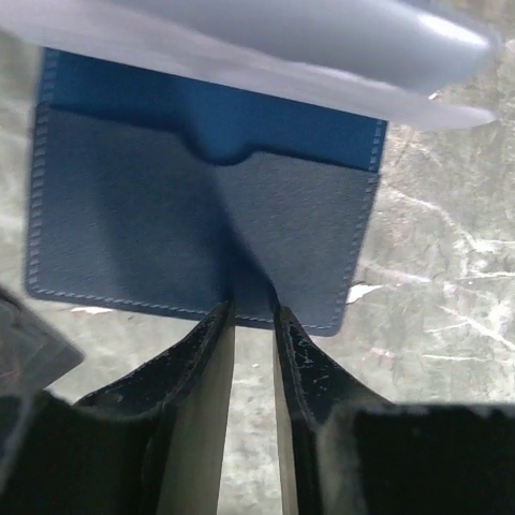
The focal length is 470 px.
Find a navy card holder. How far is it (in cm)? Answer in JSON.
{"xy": [205, 181], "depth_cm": 14.7}
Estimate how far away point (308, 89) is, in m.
0.137
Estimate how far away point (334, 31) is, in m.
0.129
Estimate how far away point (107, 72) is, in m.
0.134
